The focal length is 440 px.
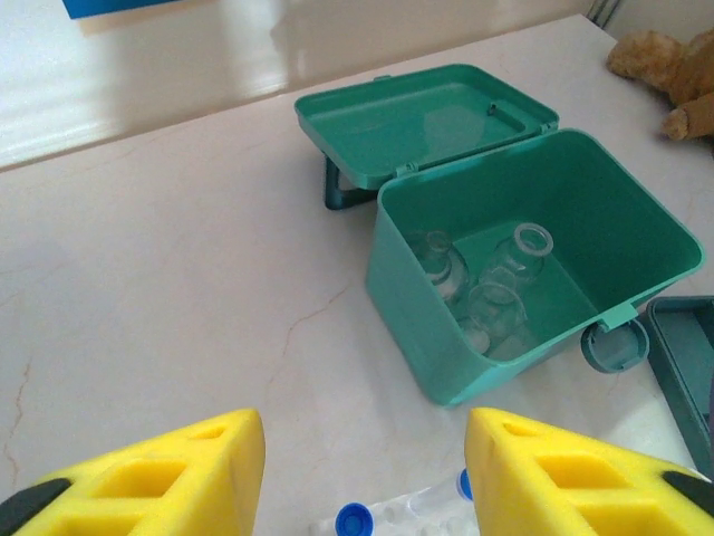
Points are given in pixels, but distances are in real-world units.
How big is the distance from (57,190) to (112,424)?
0.255m

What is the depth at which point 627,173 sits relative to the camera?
361mm

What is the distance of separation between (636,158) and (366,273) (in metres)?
0.418

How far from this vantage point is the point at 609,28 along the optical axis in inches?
30.59

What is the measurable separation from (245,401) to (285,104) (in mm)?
365

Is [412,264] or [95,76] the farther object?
[95,76]

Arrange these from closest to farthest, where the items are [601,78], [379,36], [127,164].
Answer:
[127,164], [379,36], [601,78]

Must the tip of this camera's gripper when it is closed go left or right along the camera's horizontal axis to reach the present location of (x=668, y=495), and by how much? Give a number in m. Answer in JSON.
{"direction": "right", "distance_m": 0.040}

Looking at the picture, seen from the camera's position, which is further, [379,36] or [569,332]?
[379,36]

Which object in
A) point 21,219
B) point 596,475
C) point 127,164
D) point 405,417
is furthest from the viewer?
point 127,164

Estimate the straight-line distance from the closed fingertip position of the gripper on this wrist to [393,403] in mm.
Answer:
284

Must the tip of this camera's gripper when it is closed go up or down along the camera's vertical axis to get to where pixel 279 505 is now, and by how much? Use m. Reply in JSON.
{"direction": "down", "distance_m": 0.138}

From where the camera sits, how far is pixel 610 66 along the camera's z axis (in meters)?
0.661

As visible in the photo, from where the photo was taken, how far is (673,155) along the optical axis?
1.890ft

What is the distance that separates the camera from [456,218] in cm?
42.0

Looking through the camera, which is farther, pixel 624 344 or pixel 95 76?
pixel 95 76

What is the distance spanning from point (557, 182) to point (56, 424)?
477 mm

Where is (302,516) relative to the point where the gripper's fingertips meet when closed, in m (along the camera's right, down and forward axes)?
(-0.041, 0.145, 0.221)

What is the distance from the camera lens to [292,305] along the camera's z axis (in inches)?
15.84

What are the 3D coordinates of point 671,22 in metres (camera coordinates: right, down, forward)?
(0.502, -0.391, 0.697)

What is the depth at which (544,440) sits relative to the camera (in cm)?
7.4

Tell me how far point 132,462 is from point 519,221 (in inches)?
18.47

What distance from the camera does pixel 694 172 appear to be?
56.3cm

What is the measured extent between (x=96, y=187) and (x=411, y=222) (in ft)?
1.067

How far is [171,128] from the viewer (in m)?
0.502

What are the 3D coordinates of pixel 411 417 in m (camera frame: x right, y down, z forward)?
(0.044, 0.123, 0.360)

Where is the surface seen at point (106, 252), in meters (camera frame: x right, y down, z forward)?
(-0.237, -0.014, 0.410)
